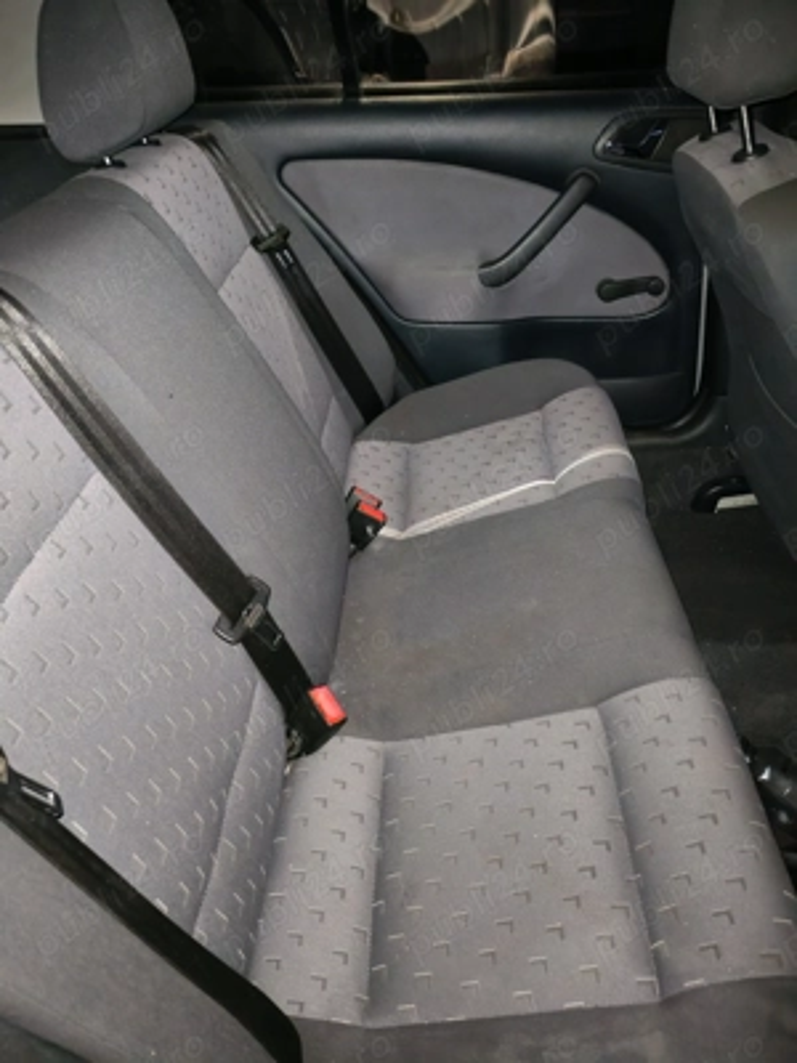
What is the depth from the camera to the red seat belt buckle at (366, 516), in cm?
123.5
